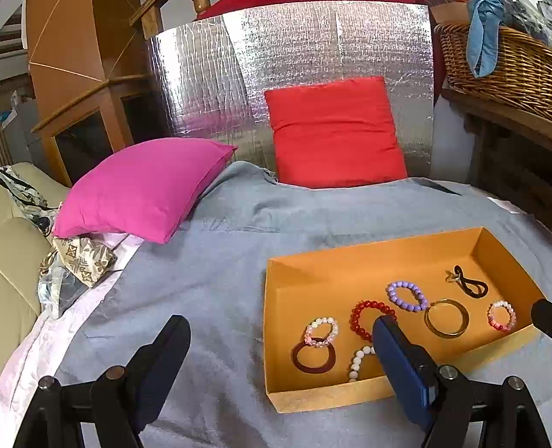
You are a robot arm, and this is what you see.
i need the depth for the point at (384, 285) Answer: Roughly 358 mm.
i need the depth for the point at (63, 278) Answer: Roughly 462 mm.
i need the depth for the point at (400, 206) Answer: Roughly 549 mm.
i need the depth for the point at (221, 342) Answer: Roughly 325 mm.
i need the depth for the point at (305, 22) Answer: Roughly 689 mm.
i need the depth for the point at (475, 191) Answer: Roughly 582 mm.
